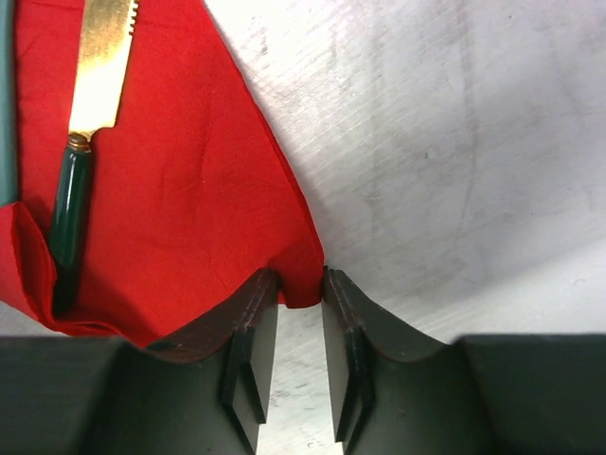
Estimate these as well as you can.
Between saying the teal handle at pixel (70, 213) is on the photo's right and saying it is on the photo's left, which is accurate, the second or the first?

the second

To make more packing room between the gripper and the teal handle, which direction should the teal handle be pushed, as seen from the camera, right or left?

left

